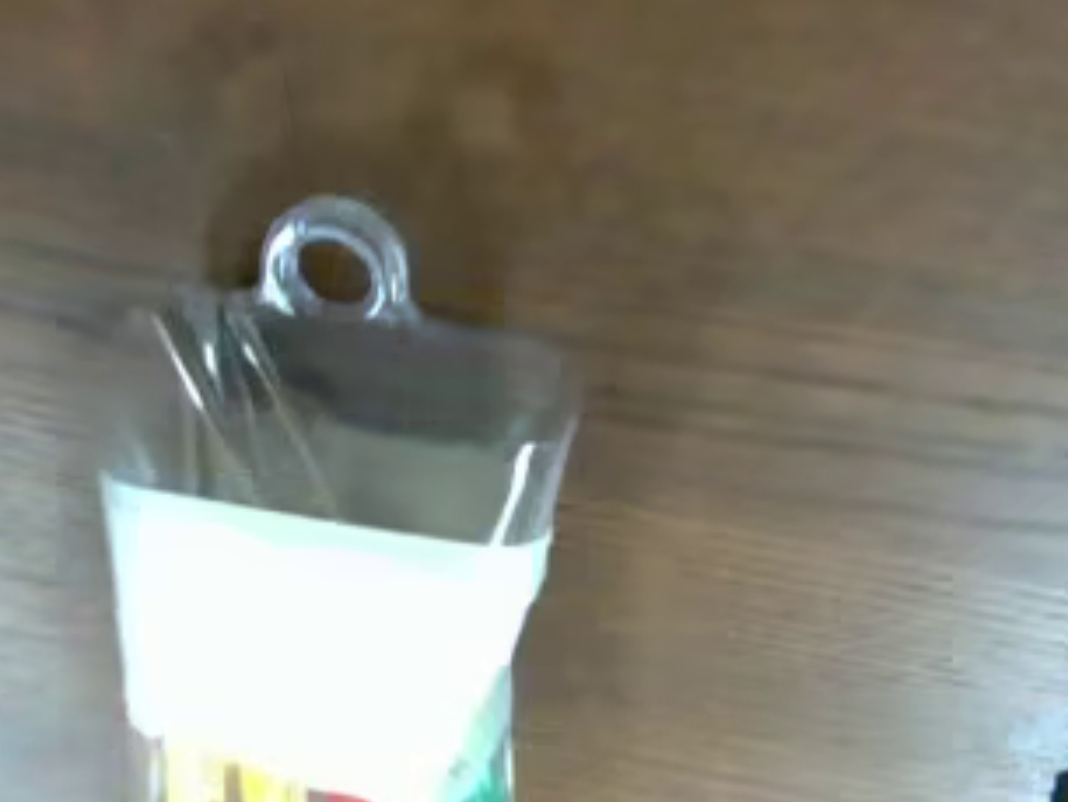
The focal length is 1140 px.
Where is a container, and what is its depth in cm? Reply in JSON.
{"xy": [337, 439], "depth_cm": 18.4}
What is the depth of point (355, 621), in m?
0.165
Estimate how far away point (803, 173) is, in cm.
16.8
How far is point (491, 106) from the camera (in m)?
0.169
